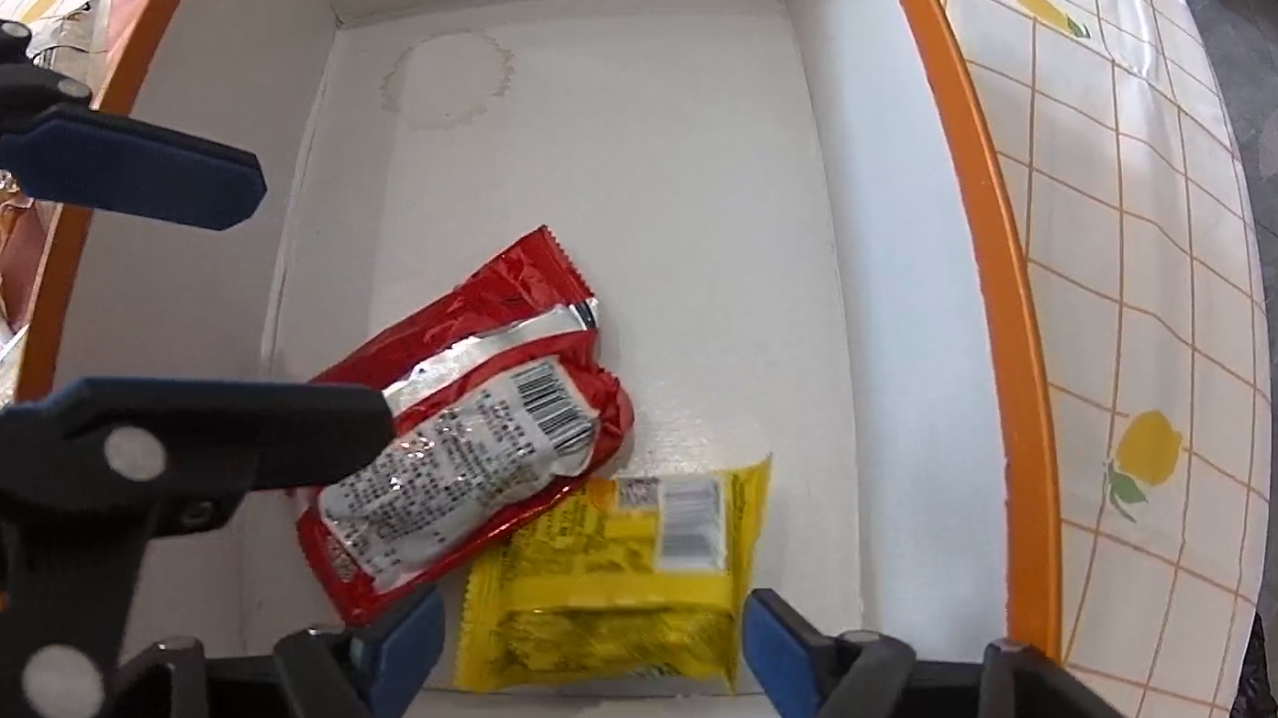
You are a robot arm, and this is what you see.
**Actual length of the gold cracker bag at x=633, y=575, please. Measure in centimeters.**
approximately 8.2 cm

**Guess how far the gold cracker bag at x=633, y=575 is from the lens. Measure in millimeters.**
approximately 193 mm

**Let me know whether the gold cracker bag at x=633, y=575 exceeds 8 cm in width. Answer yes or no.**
no

